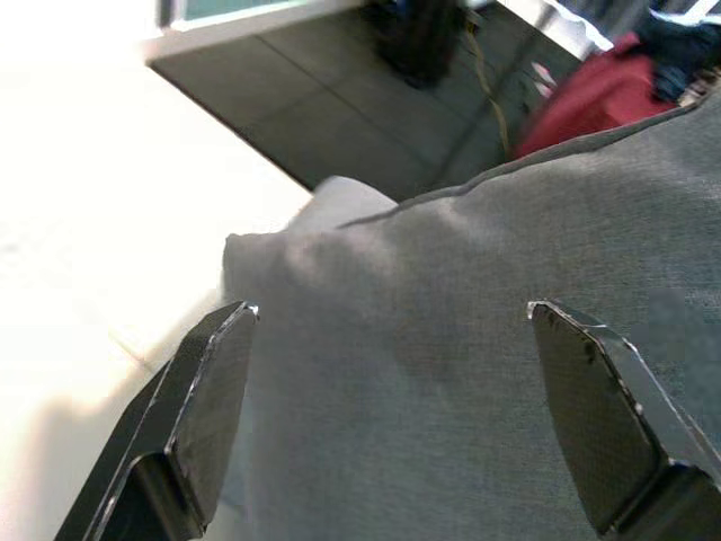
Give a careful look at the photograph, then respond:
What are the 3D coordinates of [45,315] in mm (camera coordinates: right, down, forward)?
(-562, 80, 805)

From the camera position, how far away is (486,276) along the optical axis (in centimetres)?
20.0

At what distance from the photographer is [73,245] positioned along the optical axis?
0.869 meters

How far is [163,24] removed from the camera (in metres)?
1.061

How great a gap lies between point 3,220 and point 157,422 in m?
1.016

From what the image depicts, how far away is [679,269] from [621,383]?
0.106 meters

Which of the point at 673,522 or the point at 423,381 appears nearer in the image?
the point at 673,522

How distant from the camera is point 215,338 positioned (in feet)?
0.283

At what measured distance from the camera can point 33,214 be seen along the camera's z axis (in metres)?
0.871

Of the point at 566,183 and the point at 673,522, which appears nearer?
the point at 673,522

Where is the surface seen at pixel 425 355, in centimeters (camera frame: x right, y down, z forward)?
(2.8, 3.9, 20.7)

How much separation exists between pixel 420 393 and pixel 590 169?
0.400 feet

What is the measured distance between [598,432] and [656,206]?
0.402 feet

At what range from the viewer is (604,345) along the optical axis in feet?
0.273

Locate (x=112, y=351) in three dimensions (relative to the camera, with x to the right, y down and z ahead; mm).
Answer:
(-446, 144, 809)

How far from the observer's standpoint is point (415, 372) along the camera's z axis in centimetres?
20.9

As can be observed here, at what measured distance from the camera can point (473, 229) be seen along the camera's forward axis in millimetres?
217

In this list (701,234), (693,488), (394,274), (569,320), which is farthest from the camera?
(394,274)

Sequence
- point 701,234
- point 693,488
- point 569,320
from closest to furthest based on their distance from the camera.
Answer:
point 693,488 < point 569,320 < point 701,234

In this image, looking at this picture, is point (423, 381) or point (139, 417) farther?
point (423, 381)

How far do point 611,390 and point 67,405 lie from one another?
34.74 inches

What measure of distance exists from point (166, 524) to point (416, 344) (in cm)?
15.2

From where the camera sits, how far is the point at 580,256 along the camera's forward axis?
7.02 inches
